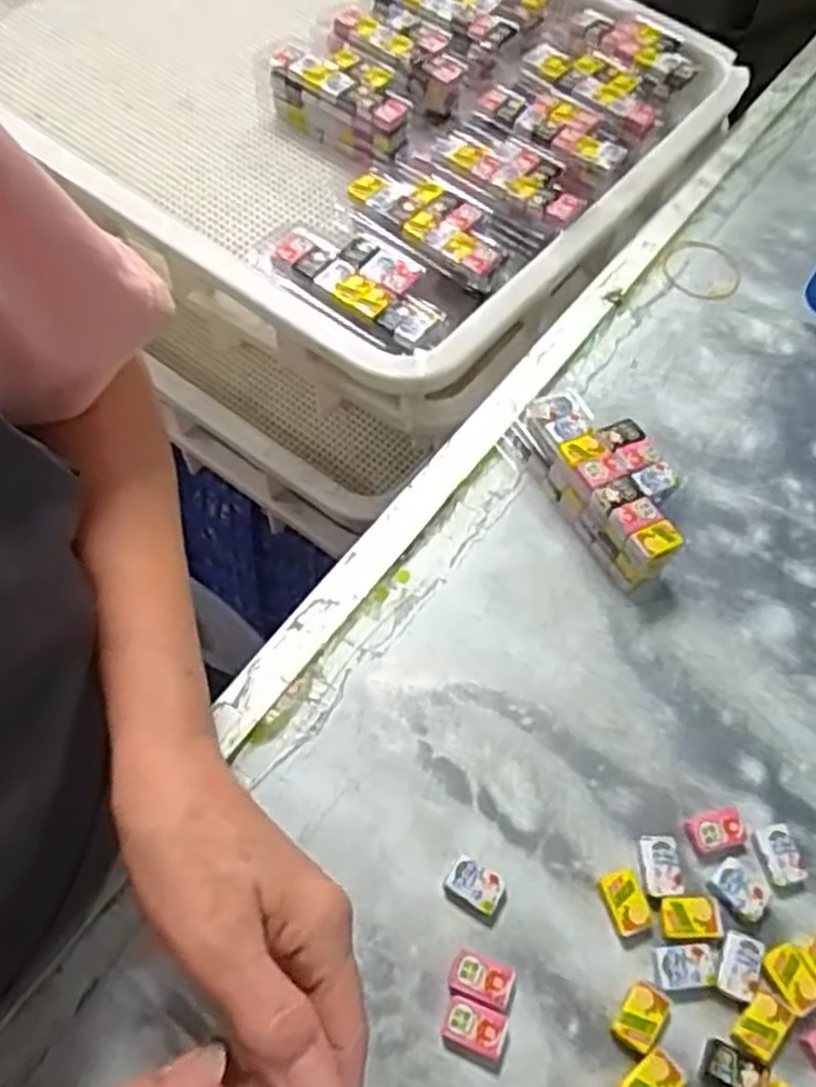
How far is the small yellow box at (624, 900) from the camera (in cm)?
39.3
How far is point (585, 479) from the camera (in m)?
0.477
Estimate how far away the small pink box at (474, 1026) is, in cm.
36.5
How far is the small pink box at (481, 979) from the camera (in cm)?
37.4
